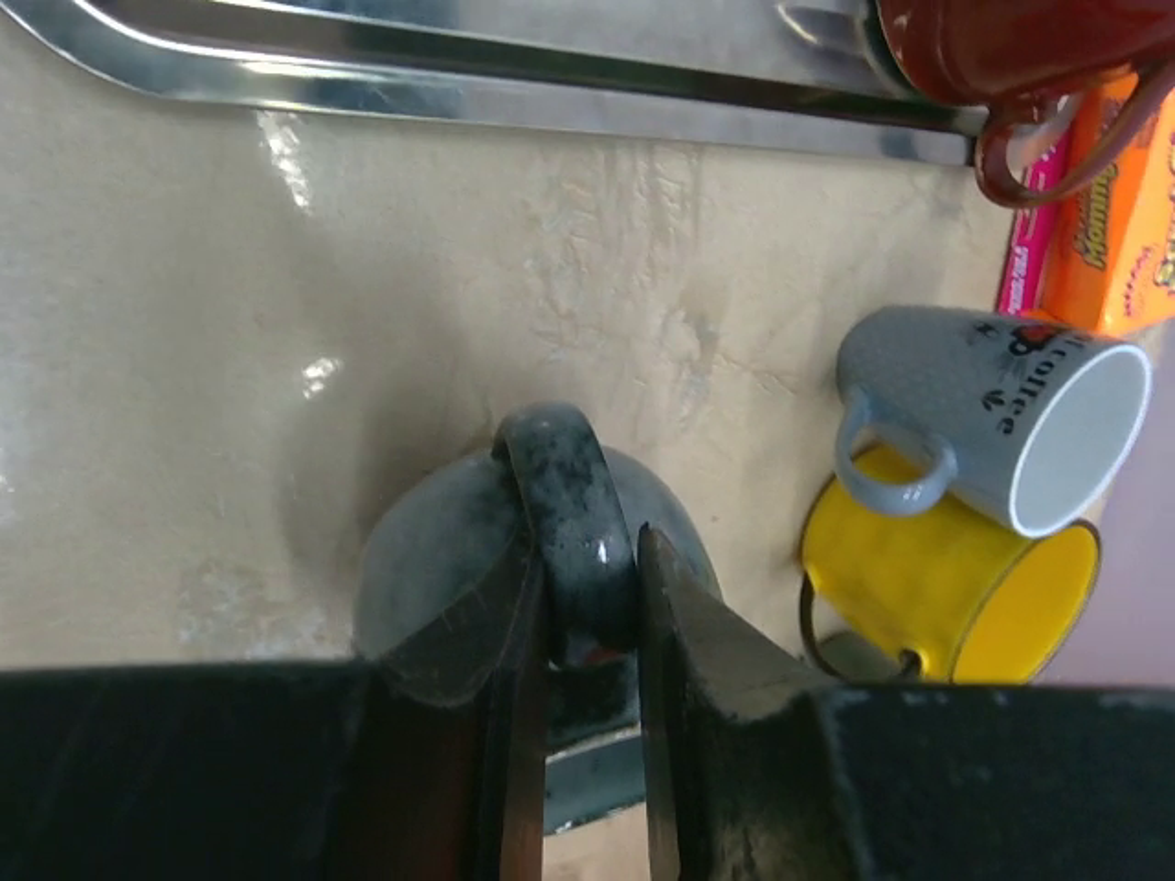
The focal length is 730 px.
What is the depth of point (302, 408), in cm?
19.1
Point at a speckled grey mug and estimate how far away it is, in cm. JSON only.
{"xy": [1021, 412], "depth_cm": 21.6}
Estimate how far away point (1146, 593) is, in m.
0.48
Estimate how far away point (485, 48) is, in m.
0.17
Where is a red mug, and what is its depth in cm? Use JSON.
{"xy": [1014, 55], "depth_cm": 21.4}
